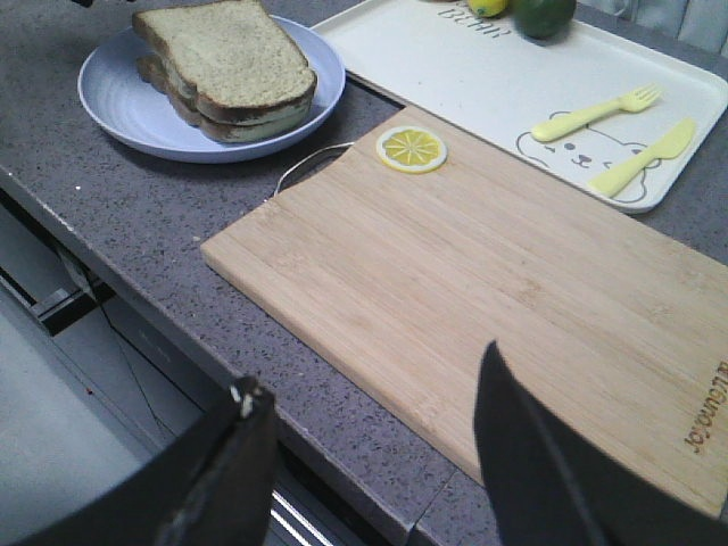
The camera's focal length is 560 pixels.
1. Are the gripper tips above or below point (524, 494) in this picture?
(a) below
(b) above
(b) above
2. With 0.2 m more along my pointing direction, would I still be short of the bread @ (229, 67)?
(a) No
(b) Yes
(b) Yes
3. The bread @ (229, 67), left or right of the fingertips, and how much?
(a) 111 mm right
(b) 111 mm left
(b) 111 mm left
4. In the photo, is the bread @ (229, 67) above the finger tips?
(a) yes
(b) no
(a) yes
